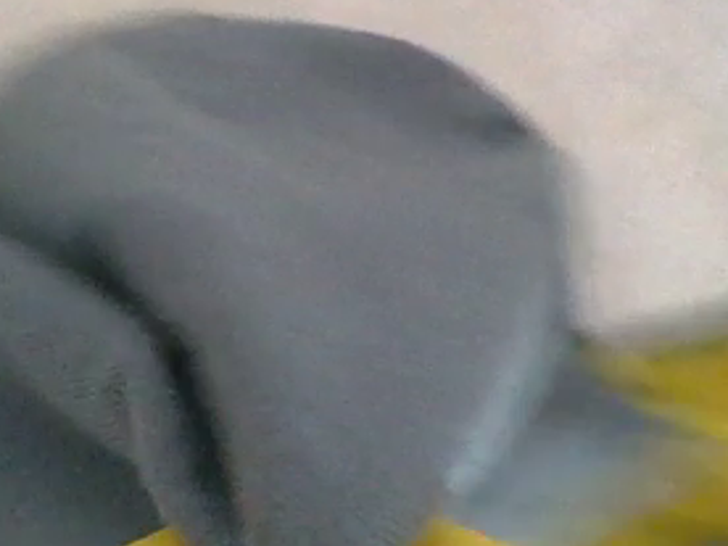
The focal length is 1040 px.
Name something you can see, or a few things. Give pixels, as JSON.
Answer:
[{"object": "t-shirt", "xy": [317, 309]}]

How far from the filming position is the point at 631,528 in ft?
0.55

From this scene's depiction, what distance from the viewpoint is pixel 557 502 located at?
17.2 cm

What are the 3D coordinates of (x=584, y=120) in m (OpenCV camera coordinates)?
(0.102, -0.071, 0.483)

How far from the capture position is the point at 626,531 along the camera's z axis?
0.17 meters

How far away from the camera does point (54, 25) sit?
1.034 ft

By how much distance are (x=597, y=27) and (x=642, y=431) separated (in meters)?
0.35

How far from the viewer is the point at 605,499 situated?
0.563 ft

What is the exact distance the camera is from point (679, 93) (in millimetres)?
533

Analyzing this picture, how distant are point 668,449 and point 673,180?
1.223 ft

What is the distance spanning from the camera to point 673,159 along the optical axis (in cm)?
52.7

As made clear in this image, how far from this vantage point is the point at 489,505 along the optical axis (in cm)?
17.3

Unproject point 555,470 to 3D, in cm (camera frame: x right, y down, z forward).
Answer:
(3.1, 3.2, 17.6)
